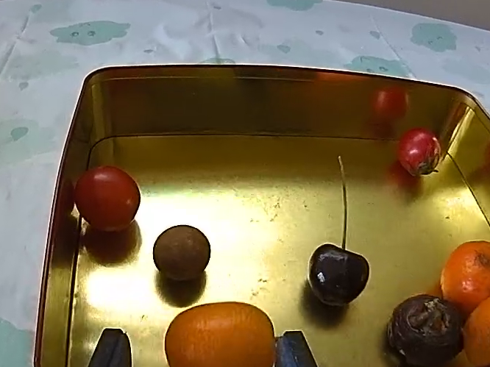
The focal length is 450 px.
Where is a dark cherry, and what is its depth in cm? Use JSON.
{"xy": [338, 276], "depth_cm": 18.6}
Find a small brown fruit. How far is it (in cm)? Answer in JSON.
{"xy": [179, 248], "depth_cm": 19.1}
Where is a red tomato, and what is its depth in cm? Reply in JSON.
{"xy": [106, 193], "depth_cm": 20.0}
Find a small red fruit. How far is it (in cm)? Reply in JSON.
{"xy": [420, 153], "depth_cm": 24.5}
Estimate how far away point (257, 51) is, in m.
0.344
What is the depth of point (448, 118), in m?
0.259
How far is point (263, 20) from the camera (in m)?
0.382
